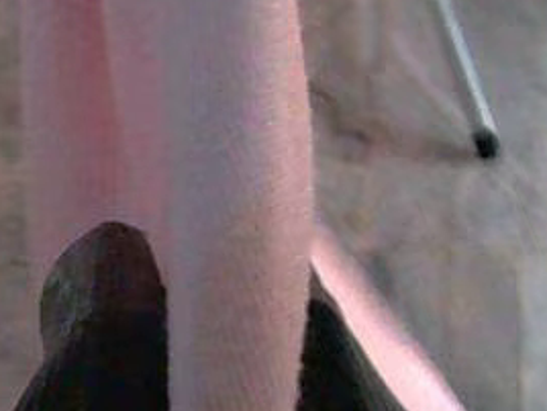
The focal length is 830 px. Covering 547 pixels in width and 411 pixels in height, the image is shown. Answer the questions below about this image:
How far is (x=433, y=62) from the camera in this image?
1.057 metres

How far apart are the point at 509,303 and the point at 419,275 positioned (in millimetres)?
91

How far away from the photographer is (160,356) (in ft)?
0.209

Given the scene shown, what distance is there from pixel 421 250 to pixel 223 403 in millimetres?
868

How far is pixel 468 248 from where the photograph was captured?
3.011 ft

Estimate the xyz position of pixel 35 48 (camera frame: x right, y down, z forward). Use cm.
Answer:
(-3.1, -2.1, 10.5)

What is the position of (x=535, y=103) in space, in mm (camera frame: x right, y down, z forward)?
(299, -119, 1037)

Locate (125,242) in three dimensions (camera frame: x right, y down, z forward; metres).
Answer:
(-0.015, 0.004, 0.082)

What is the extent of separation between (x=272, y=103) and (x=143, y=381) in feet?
0.074

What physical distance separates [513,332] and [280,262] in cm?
85.7

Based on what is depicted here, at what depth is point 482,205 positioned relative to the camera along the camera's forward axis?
0.950m

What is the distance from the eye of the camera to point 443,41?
970 millimetres

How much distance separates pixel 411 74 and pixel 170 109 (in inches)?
39.64

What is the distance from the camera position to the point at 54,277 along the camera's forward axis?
97mm

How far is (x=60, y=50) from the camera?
0.103 m

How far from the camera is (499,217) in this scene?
945mm

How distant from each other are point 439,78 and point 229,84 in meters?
1.013

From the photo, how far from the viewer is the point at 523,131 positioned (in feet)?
3.318
